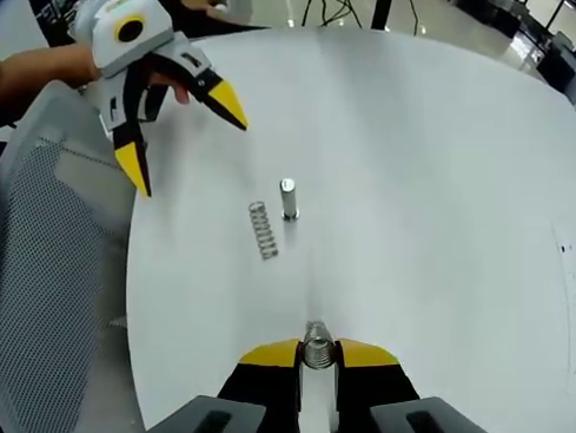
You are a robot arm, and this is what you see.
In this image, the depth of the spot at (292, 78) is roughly 32.1 cm.
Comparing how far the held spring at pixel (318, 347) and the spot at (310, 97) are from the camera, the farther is the spot at (310, 97).
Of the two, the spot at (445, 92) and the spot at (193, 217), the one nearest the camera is the spot at (193, 217).
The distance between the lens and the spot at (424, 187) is 24.4 cm.
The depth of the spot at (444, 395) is 15.7 cm.
